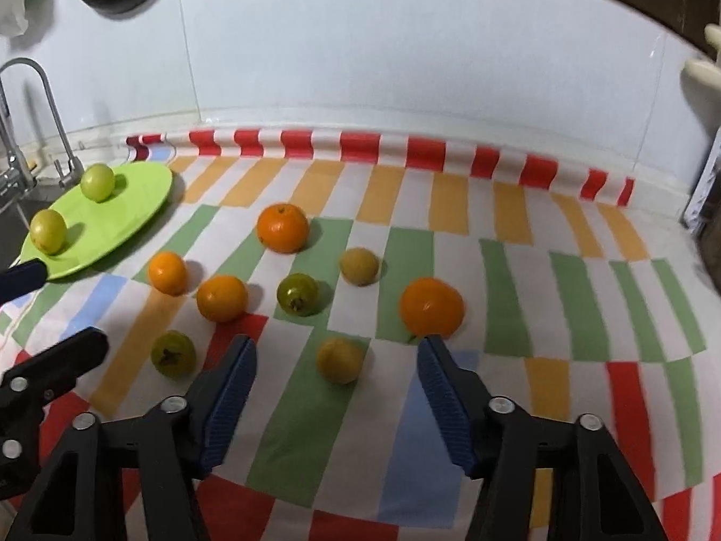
Horizontally in the photo, is the path from the rough tan-yellow round fruit at pixel (357, 263) to the green plate at pixel (101, 227) to the right or to the left?
Answer: left
Is the rough tan-yellow round fruit at pixel (357, 263) narrower than a width of 1.6 inches? Reply YES or NO.
Answer: YES
